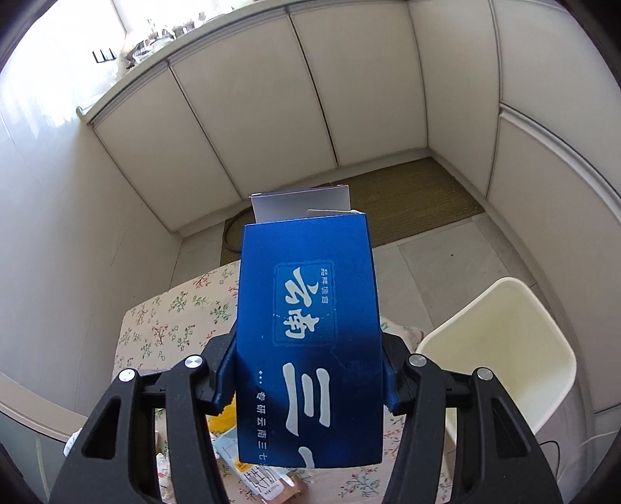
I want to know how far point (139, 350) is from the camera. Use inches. Looks like 15.4 in.
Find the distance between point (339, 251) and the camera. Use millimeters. Roughly 98 mm from the viewpoint.
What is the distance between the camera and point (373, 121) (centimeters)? That's 75.6 cm.
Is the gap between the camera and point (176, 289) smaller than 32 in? yes
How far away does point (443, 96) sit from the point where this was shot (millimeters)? Estimated at 565 mm.
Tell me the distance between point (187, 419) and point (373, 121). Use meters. Looks like 0.935 m.
